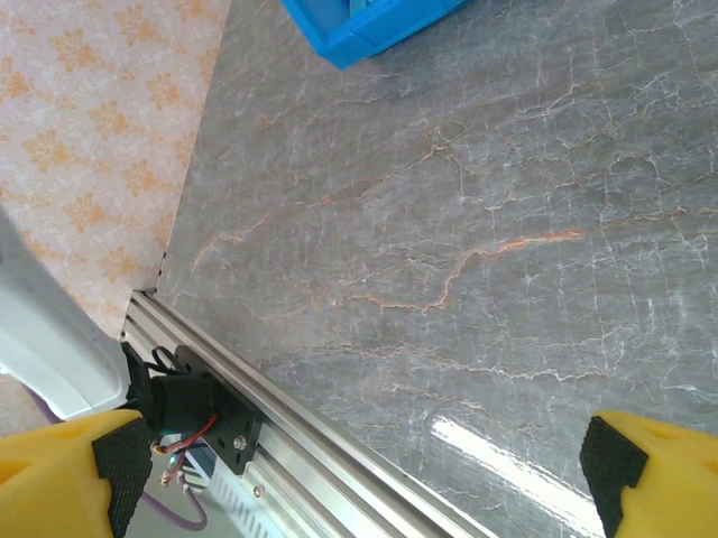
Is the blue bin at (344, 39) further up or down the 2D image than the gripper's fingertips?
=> Up
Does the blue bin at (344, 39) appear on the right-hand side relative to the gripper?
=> No
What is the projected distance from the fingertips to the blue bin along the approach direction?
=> Approximately 0.34 meters
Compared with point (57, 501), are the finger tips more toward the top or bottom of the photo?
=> Top
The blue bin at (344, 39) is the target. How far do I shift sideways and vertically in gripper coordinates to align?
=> Left 0.02 meters; up 0.08 meters
